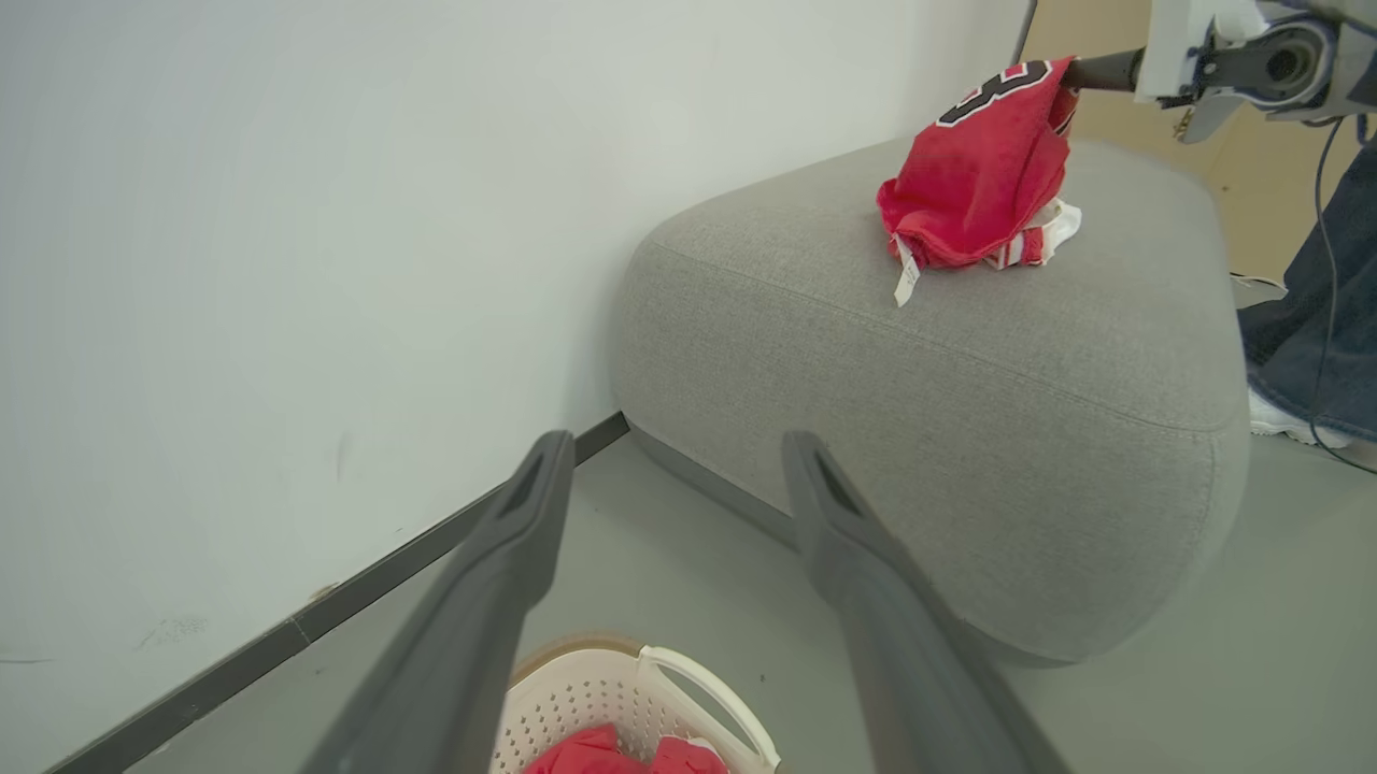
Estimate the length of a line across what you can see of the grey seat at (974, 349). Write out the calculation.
Actual span ≈ 50.6 cm
Endpoints: (694, 207), (1242, 485)
Span in the image = √((1242 − 694)² + (485 − 207)²) = 614 px
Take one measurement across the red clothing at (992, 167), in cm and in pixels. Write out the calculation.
Actual span ≈ 10.4 cm
Endpoints: (948, 111), (1031, 217)
Span in the image = √((1031 − 948)² + (217 − 111)²) = 135 px
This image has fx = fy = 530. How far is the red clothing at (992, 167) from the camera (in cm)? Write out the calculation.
Depth = focal length × actual span / span in the image = 530 × 10.4 / 135 = 40.8 cm
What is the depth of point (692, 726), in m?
0.354
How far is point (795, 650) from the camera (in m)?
0.529
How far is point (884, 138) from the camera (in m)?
1.060
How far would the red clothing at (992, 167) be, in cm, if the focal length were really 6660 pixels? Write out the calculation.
Depth = focal length × actual span / span in the image = 6660 × 10.4 / 135 = 513.1 cm
